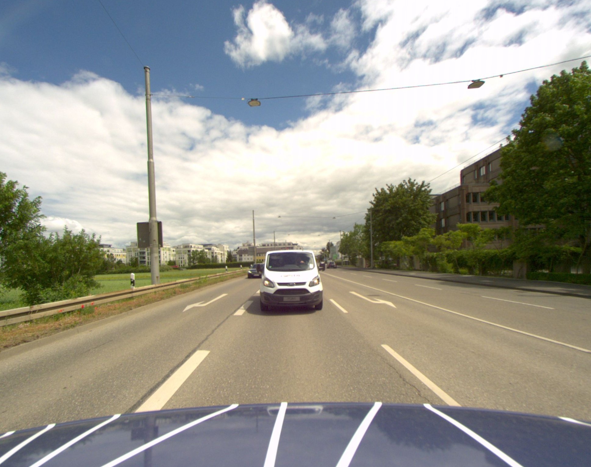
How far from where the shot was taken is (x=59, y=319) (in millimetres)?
6511

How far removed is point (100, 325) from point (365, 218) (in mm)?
53596

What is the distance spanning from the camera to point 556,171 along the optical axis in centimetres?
1905

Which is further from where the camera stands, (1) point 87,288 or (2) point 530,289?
(2) point 530,289

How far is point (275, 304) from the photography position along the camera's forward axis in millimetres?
7737

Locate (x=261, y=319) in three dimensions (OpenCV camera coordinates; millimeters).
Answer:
(-1017, 2568, 8015)

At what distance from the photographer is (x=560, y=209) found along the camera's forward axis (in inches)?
606

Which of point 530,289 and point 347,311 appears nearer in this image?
point 347,311

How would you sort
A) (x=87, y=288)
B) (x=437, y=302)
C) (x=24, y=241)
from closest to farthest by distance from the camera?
(x=24, y=241)
(x=87, y=288)
(x=437, y=302)

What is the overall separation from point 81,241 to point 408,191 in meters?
47.6

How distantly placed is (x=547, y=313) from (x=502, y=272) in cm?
1484

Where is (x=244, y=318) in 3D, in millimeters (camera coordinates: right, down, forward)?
(-1546, 2600, 8209)

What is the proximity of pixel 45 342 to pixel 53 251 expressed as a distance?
2808mm

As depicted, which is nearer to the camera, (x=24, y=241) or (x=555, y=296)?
(x=24, y=241)

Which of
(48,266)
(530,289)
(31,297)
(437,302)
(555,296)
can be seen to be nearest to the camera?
(31,297)

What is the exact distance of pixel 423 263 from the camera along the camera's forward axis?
32961 millimetres

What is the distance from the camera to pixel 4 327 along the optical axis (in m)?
5.22

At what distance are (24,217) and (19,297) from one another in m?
2.71

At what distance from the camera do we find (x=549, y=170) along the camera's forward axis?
629 inches

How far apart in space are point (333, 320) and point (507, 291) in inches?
460

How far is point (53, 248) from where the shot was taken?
23.2 feet

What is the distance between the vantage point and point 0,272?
6609 millimetres

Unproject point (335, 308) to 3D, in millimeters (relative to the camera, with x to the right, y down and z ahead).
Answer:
(1422, 2672, 9690)
